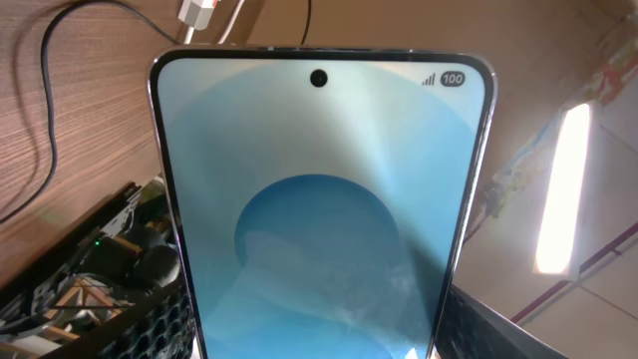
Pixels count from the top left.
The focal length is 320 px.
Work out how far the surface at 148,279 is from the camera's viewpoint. 468 millimetres
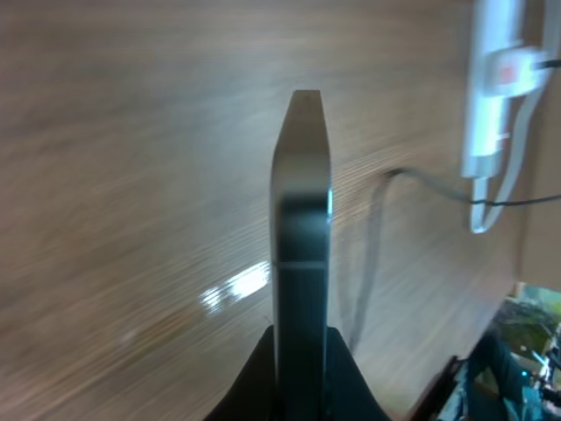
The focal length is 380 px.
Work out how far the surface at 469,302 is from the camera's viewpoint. 597 millimetres
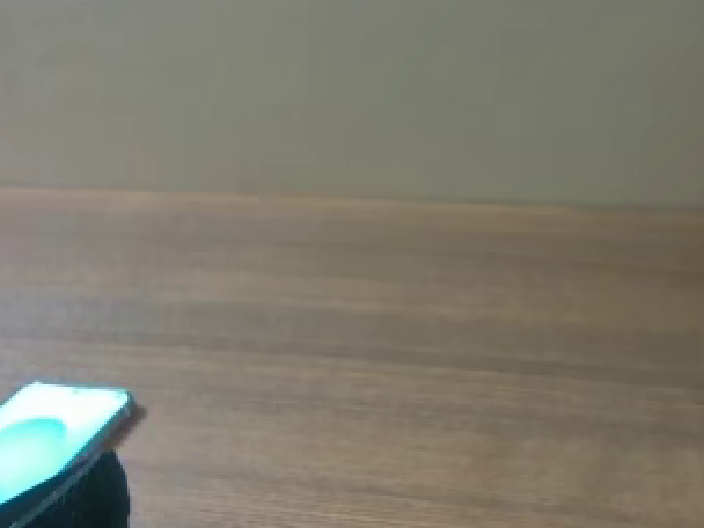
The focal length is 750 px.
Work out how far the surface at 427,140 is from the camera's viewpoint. 636 millimetres
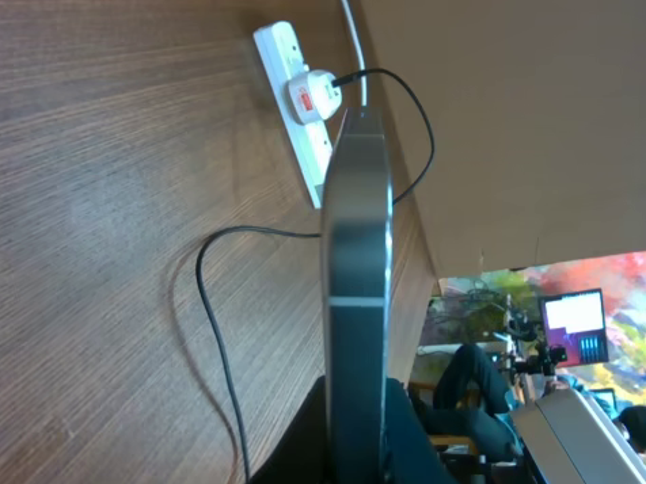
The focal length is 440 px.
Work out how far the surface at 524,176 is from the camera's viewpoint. 817 millimetres
